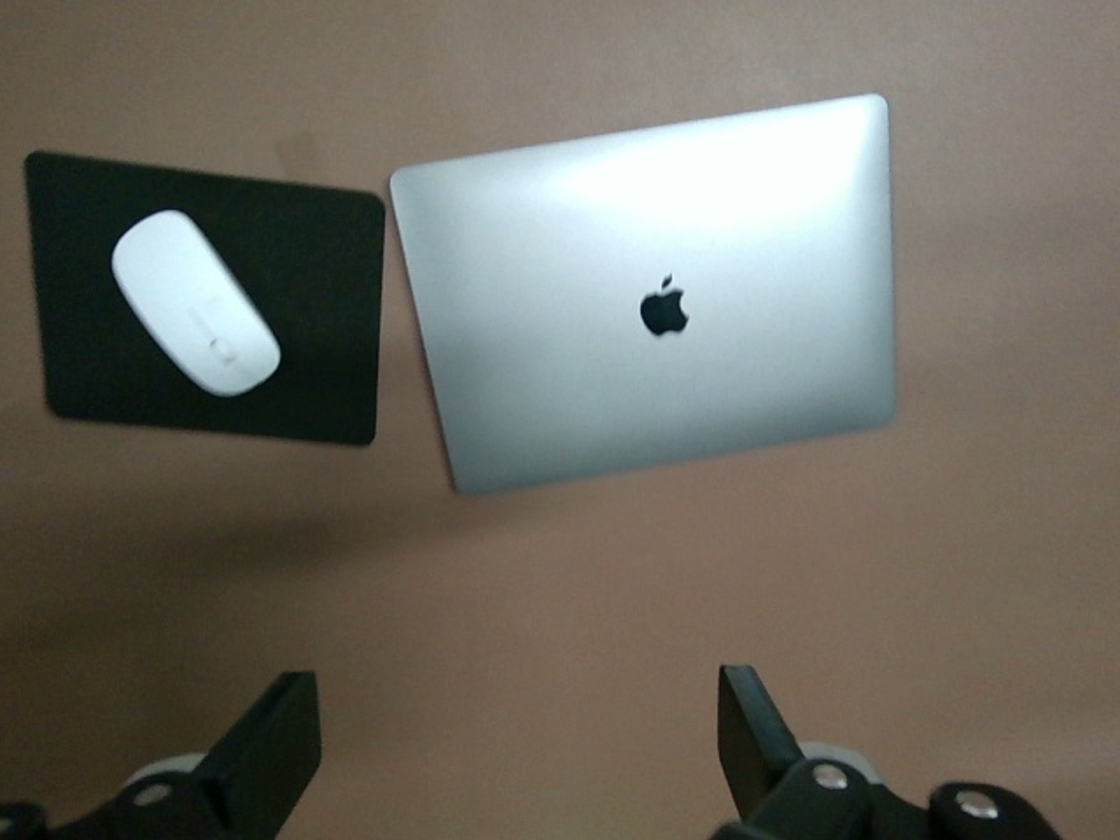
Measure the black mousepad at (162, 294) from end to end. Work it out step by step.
Actual size ≈ 20.5 cm
Endpoints: (35, 283), (378, 314)
Apparent size = √((378 − 35)² + (314 − 283)²) = 344 px
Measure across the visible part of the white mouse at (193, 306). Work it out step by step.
Actual size ≈ 5.9 cm
Endpoints: (152, 336), (234, 278)
Apparent size = √((234 − 152)² + (336 − 278)²) = 100 px
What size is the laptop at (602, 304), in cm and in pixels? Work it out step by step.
Actual size ≈ 30.1 cm
Endpoints: (423, 334), (891, 258)
Apparent size = √((891 − 423)² + (334 − 258)²) = 474 px
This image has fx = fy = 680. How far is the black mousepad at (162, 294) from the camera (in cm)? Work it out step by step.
Depth = focal length × actual size ÷ apparent size = 680 × 20.5 ÷ 344 = 40.5 cm
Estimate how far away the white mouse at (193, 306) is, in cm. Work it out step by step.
Depth = focal length × actual size ÷ apparent size = 680 × 5.9 ÷ 100 = 40.1 cm
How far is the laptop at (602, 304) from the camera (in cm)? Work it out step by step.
Depth = focal length × actual size ÷ apparent size = 680 × 30.1 ÷ 474 = 43.2 cm
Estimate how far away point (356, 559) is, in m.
0.470
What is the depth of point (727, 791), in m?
0.547
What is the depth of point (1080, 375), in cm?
46.8
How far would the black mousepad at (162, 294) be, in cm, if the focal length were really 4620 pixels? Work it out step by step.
Depth = focal length × actual size ÷ apparent size = 4620 × 20.5 ÷ 344 = 275.3 cm
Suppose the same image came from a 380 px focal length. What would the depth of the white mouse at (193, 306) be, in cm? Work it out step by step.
Depth = focal length × actual size ÷ apparent size = 380 × 5.9 ÷ 100 = 22.4 cm
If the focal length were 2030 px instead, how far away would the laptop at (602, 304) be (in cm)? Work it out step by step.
Depth = focal length × actual size ÷ apparent size = 2030 × 30.1 ÷ 474 = 128.9 cm
